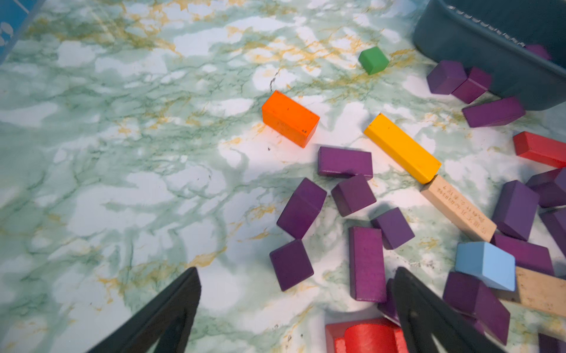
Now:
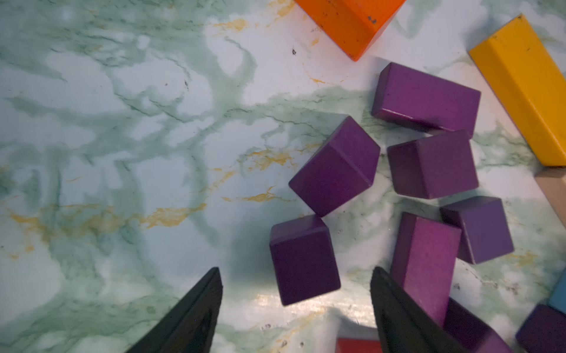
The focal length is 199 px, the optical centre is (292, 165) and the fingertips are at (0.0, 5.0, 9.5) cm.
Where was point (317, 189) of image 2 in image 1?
[293, 222]
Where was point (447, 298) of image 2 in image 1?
[383, 275]
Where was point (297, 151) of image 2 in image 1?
[278, 203]
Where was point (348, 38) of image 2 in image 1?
[296, 138]
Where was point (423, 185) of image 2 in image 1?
[348, 207]
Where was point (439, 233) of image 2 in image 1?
[368, 234]
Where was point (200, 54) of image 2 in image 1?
[217, 159]
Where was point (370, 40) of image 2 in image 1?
[307, 137]
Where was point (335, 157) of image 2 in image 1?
[298, 200]
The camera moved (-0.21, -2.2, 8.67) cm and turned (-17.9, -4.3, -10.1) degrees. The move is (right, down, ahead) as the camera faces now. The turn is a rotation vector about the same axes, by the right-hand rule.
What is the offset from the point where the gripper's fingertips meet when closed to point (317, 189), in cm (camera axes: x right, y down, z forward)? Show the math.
Match in image 1: (293, 222)
Lens distortion: small, but non-square pixels can throw off triangulation
Estimated depth ≈ 11.4 cm
Right of the camera = (x − centre x) × depth ÷ focal length = (317 − 292) × 11.4 ÷ 199 = 1.4 cm
Down from the camera = (y − centre y) × depth ÷ focal length = (189 − 165) × 11.4 ÷ 199 = 1.4 cm
From the fingertips = (right, down, depth) − fingertips = (1.4, 1.4, 11.4) − (0.0, 5.0, 9.5) = (1.4, -3.6, 1.9) cm
Would closing now pinch that exact spot? no
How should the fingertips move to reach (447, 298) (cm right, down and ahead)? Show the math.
Match in image 1: (383, 275)
Lens distortion: small
Corrected for the turn = (383, 275) rotated by (17.9, 4.3, 10.1) degrees = (375, 220)
Disparity in y = 220 − 298 = -78 px
Pixels from centre = 220 − 165 = 55 px
Depth = (focal length × move down − pixels from centre × move ahead) ÷ disparity = (199 × (-2.2) − 55 × 8.67) ÷ (-78) = (-437.8 − 476.85) ÷ (-78) = -914.65 ÷ (-78) = 11.7 cm
Right of the camera ≈ 9.1 cm
Down from the camera ≈ 7.4 cm
From the fingertips = (right, down, depth) − fingertips = (9.1, 7.4, 11.7) − (0.0, 5.0, 9.5) = (9.1, 2.4, 2.2) cm
Would closing now pinch that exact spot? no
